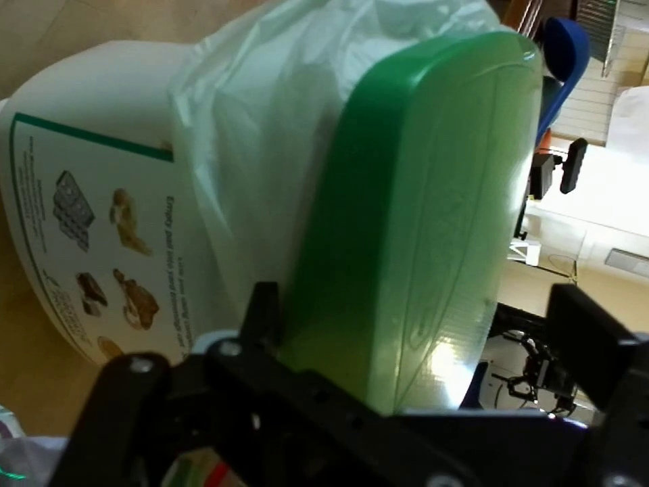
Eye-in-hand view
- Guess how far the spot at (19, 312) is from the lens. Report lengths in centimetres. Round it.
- 29 cm
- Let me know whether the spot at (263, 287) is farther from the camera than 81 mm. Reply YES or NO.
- YES
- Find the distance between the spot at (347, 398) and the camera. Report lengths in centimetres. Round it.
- 9 cm
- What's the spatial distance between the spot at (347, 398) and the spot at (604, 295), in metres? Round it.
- 4.60 m
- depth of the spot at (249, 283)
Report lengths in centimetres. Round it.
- 16 cm
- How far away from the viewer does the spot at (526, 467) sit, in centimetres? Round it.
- 8 cm
